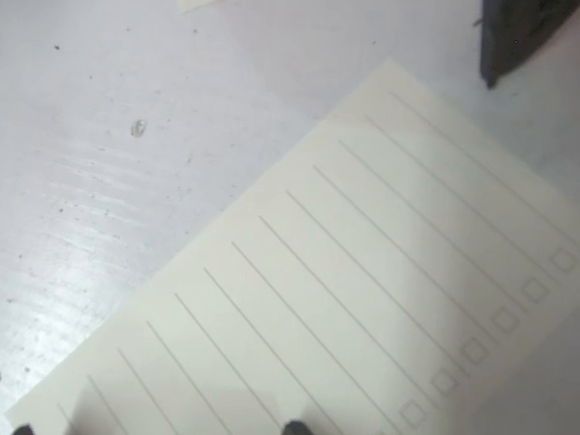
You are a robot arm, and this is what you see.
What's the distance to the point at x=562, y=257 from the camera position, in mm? roughly 127 millimeters
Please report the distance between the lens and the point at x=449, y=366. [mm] roughly 116 millimeters
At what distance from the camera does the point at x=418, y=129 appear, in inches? roughly 5.2 inches
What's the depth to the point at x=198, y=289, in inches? roughly 4.4 inches
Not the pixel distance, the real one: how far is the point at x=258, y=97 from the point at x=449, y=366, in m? roughly 0.081 meters
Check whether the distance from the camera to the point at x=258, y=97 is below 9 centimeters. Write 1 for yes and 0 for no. 0
